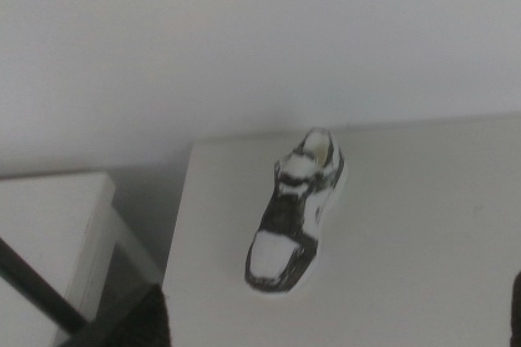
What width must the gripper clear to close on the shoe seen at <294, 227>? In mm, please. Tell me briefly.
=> The breadth of the shoe seen at <294, 227> is about 48mm.
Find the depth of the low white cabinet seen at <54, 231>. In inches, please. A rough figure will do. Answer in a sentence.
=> From the viewpoint of this photo, the low white cabinet seen at <54, 231> is 23in away.
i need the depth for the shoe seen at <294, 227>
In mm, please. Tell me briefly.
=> The shoe seen at <294, 227> is at a depth of 479mm.
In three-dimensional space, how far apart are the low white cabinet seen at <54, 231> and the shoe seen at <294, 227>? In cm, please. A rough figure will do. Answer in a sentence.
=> The real-world distance between the low white cabinet seen at <54, 231> and the shoe seen at <294, 227> is approximately 27cm.
